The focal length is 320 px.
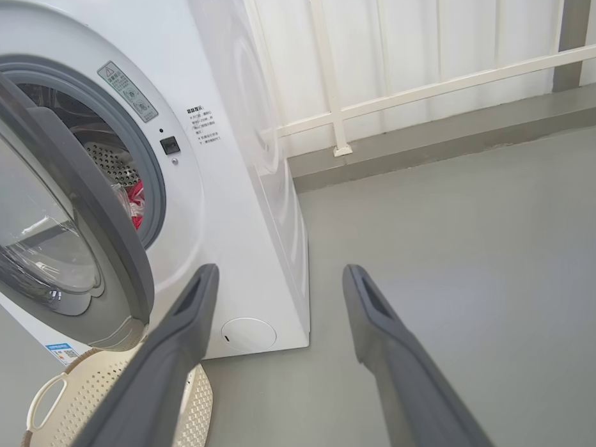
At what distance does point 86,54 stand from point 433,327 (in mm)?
664

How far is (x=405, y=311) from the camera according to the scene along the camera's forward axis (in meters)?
0.628

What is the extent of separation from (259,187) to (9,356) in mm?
965

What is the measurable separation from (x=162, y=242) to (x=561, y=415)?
60.1 cm

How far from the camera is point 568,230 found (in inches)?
27.60

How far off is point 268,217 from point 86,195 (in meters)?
0.250

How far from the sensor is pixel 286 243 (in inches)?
21.21

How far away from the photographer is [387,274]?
2.387ft

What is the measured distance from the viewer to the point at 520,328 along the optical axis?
539 mm

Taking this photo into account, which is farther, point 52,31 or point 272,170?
point 272,170

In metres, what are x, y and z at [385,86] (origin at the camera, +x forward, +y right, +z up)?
(1.115, 0.299, 0.477)

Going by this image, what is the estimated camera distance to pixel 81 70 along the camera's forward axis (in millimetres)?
349

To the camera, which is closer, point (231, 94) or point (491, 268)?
point (231, 94)

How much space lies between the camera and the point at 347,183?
3.854 feet

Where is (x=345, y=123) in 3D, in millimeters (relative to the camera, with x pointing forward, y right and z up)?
(1226, 179, 385)

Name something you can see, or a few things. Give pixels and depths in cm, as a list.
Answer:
- gasket (153, 184): 42.7 cm

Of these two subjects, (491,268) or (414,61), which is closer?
(491,268)

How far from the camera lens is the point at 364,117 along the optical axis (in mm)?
1220
